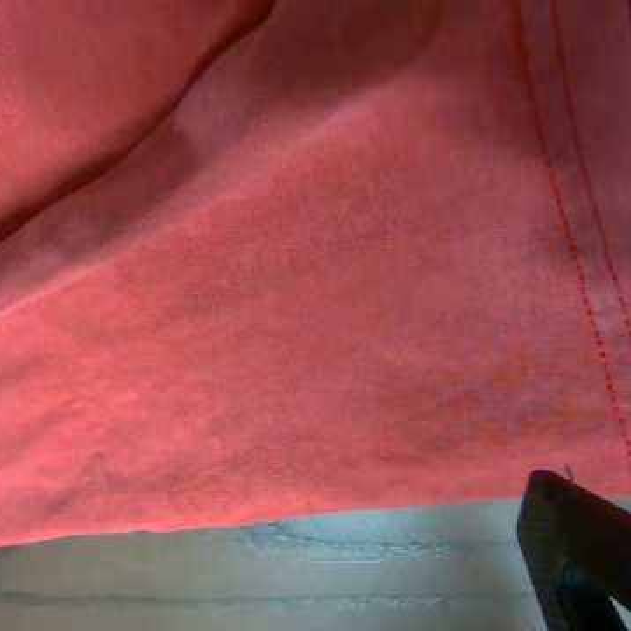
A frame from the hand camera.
The vertical component of the fabric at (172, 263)'s offset from the gripper axis, in the wrist image, is 0.020 m up.
The TCP must translate sideways to align with the fabric, by 0.017 m left.
Projected onto the approach axis, the distance from the fingertips to the fabric comes to 0.071 m.
